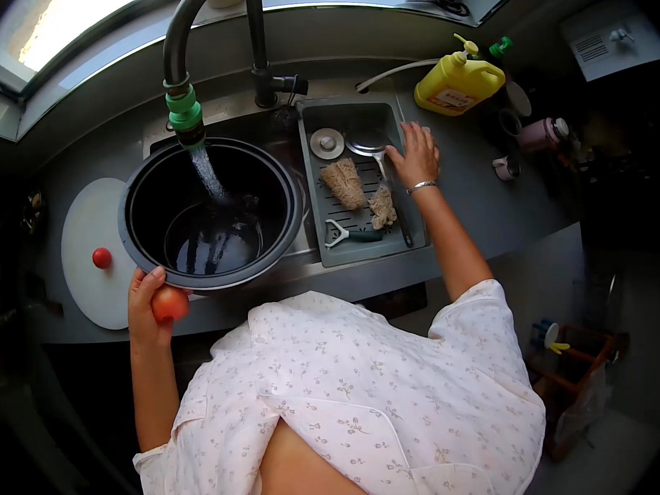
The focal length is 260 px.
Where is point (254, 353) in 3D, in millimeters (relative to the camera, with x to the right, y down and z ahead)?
(-89, 124, 271)

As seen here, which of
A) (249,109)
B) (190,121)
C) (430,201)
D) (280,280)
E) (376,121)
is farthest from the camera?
(376,121)

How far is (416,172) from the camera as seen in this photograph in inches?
16.56

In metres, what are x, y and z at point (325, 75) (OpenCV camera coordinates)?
(-0.009, -0.413, 0.510)

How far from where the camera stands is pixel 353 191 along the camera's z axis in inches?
22.81

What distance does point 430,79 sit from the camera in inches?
17.80

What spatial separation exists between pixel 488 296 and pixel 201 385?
373 millimetres

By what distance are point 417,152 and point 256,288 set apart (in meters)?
0.459

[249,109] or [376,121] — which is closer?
[249,109]

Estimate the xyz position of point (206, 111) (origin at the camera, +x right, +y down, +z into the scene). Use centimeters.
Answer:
(-29.3, -32.3, 49.1)

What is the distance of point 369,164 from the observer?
0.624 meters

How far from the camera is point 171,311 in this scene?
26.5 cm

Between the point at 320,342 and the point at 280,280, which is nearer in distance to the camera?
the point at 320,342

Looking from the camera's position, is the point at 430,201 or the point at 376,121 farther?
the point at 376,121

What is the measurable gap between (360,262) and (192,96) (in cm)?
45.3

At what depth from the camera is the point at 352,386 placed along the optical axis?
0.192m

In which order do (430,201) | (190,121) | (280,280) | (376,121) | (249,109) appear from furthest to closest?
(376,121) > (280,280) > (249,109) > (430,201) > (190,121)

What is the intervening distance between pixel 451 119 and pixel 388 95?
0.205m

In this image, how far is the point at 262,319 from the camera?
327mm

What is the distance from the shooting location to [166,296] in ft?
0.874

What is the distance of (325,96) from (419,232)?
1.296ft

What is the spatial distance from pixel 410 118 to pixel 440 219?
1.116 ft

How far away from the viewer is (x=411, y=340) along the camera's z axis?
0.272m
